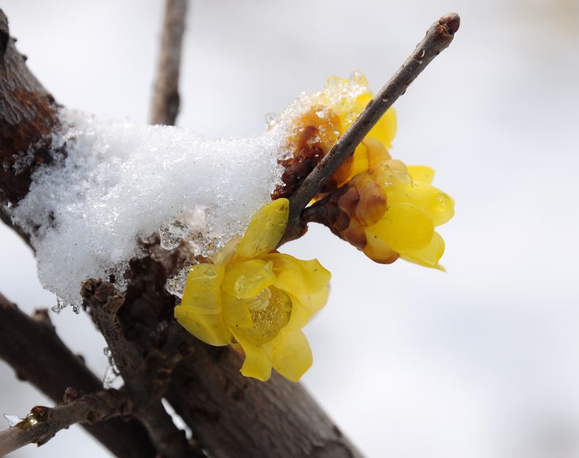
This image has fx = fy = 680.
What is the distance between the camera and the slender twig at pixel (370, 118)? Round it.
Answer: 3 inches.
